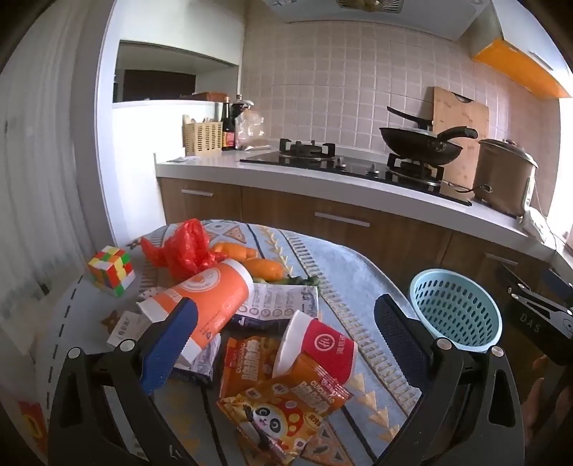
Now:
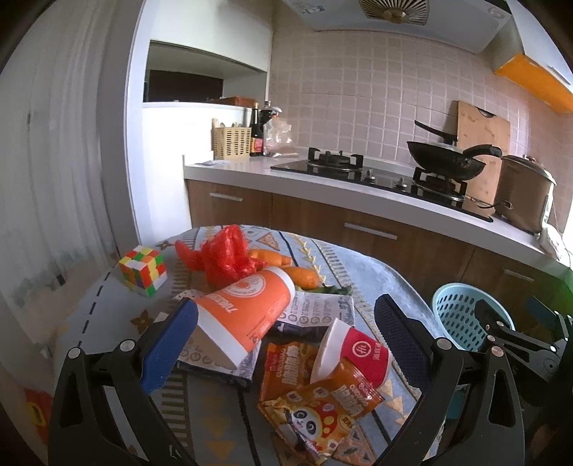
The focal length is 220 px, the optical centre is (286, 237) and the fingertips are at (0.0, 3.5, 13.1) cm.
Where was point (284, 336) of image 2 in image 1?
[246, 330]
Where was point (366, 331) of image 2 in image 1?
[332, 323]
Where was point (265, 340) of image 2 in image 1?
[225, 335]
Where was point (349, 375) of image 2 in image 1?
[309, 371]
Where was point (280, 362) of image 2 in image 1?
[239, 357]
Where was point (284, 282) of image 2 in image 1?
[241, 275]
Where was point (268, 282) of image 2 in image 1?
[223, 275]
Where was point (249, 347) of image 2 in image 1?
[203, 343]
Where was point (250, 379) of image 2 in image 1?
[208, 375]
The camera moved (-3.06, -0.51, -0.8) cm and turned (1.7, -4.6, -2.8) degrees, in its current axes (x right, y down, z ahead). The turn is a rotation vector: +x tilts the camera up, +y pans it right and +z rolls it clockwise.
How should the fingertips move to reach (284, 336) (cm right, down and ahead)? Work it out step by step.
Match in image 1: (246, 330)
Lens distortion: too large to triangulate
Depth by eye ≈ 24.4 cm
Right of the camera ≈ -0.2 cm
Down from the camera ≈ 11.7 cm
Offset = (right, down, depth) - fingertips = (-0.2, 11.7, 24.4) - (0.0, 3.5, 13.1) = (-0.2, 8.2, 11.3) cm
Would closing now pinch that exact spot? no
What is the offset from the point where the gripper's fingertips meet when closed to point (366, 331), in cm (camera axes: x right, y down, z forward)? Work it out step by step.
Match in image 1: (332, 323)
Lens distortion: too large to triangulate
Depth by eye ≈ 27.3 cm
Right of the camera ≈ 11.1 cm
Down from the camera ≈ 13.1 cm
Offset = (right, down, depth) - fingertips = (11.1, 13.1, 27.3) - (0.0, 3.5, 13.1) = (11.1, 9.6, 14.2) cm
Would closing now pinch that exact spot? no
